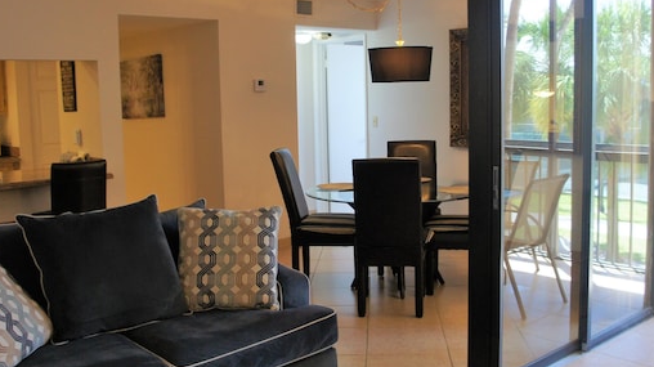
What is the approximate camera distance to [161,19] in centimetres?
589

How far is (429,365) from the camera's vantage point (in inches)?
139

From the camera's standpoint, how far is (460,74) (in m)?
6.38

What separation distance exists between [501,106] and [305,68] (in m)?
5.60

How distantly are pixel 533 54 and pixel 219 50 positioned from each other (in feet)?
11.8

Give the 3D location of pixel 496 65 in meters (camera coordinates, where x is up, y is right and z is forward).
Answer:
(0.48, 0.68, 2.81)

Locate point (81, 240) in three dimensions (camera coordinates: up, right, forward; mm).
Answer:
(-230, -996, 2888)

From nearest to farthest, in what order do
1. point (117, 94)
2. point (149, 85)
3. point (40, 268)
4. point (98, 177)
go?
point (40, 268) < point (98, 177) < point (117, 94) < point (149, 85)

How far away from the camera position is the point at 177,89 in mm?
6723

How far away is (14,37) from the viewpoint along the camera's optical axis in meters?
5.07

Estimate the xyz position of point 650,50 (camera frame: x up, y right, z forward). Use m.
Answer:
(0.74, 1.82, 3.86)

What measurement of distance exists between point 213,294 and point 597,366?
1.89m

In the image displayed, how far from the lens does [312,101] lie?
8.27 m

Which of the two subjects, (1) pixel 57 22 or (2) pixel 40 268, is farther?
(1) pixel 57 22

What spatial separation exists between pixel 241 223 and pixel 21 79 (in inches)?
182

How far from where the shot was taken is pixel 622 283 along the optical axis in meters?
3.88

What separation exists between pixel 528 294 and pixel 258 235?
124 centimetres

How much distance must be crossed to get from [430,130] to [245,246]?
392 centimetres

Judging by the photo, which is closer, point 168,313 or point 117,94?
point 168,313

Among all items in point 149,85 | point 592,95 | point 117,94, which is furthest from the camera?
point 149,85

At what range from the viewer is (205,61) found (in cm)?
627

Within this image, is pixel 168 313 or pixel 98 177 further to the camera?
pixel 98 177

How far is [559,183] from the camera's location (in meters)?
3.27
